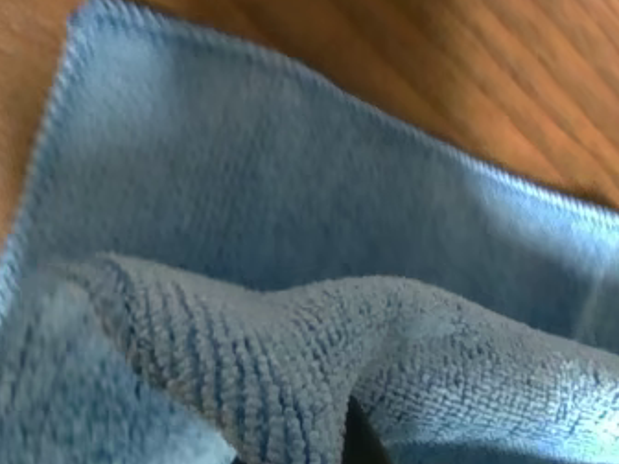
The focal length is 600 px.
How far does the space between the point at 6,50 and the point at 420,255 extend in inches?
4.54

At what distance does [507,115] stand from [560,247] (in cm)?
5.1

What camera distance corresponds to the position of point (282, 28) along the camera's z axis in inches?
5.50

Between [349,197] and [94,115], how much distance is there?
6.6 centimetres

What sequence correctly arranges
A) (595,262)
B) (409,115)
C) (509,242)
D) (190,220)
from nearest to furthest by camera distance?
1. (190,220)
2. (409,115)
3. (509,242)
4. (595,262)

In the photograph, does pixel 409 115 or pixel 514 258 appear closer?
pixel 409 115

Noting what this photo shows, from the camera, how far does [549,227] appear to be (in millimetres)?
194

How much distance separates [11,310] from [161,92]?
55 millimetres

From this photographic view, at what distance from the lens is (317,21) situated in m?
0.143

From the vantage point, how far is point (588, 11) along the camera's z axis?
0.602 ft

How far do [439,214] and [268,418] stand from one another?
108 millimetres

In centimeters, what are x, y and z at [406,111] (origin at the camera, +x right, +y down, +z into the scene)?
(2.6, -3.2, 16.0)

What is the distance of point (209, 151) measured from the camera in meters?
0.138

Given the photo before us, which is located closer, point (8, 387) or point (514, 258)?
point (8, 387)

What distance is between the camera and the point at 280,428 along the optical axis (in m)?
0.078

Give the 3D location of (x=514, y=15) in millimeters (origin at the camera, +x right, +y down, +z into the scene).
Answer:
(59, -63, 171)

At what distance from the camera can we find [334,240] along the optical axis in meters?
0.157

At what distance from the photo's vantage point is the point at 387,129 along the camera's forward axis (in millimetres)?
158

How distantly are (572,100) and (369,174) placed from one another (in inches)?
3.06

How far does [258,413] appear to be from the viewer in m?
0.077

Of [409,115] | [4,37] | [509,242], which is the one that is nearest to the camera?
[4,37]

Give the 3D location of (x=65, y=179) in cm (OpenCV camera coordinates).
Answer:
(-5.1, -1.1, 12.4)

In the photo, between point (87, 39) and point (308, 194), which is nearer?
point (87, 39)
